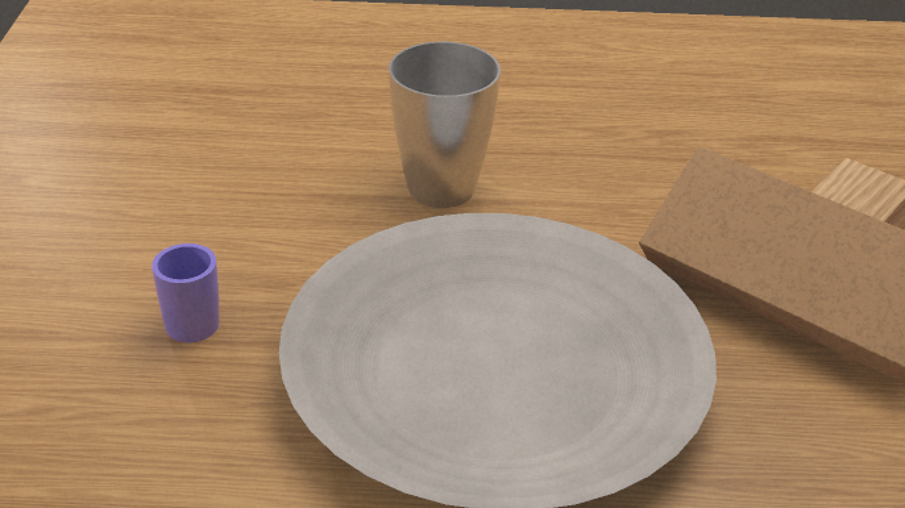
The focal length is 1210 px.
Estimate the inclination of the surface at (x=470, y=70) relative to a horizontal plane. 86 degrees.
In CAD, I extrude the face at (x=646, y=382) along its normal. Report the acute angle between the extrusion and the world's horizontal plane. 70 degrees.
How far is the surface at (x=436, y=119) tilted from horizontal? 86 degrees.
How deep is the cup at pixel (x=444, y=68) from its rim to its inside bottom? 9 centimeters.
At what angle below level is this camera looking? 38 degrees.
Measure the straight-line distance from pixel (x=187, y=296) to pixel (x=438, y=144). 19 centimeters.
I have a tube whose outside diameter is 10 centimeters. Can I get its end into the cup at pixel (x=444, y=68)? Nope.
